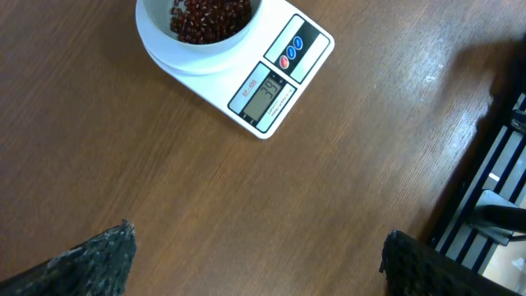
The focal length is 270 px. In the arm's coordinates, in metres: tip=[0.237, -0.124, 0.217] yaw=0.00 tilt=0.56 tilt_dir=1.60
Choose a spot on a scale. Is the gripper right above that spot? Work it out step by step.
Scale: pixel (251, 78)
Where the gripper would land: (266, 195)
Error right in the image ≈ -0.018 m
Error up in the image ≈ 0.137 m
Image right, in the arm's axes = (cos(yaw), sin(yaw)) = (cos(0.00), sin(0.00)) = (1.000, 0.000)
Image up, in the arm's axes = (-sin(yaw), cos(yaw)) = (0.000, 1.000)
Move = error right * image right + error up * image up = -0.018 * (1.000, 0.000) + 0.137 * (0.000, 1.000) = (-0.018, 0.137) m
Goal = tip + move = (0.237, -0.124) + (-0.018, 0.137) = (0.219, 0.013) m
Length of the move = sqrt((-0.018)^2 + 0.137^2) = 0.138 m
Lined up (within 0.02 m)? 0.138 >= 0.02, so no
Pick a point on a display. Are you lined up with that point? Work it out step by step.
Display: pixel (269, 90)
Where the gripper would land: (266, 195)
Error right in the image ≈ 0.003 m
Error up in the image ≈ 0.124 m
Image right, in the arm's axes = (cos(yaw), sin(yaw)) = (cos(0.00), sin(0.00)) = (1.000, 0.000)
Image up, in the arm's axes = (-sin(yaw), cos(yaw)) = (0.000, 1.000)
Move = error right * image right + error up * image up = 0.003 * (1.000, 0.000) + 0.124 * (0.000, 1.000) = (0.003, 0.124) m
Goal = tip + move = (0.237, -0.124) + (0.003, 0.124) = (0.240, 0.000) m
Length of the move = sqrt(0.003^2 + 0.124^2) = 0.124 m
Lined up (within 0.02 m)? 0.124 >= 0.02, so no
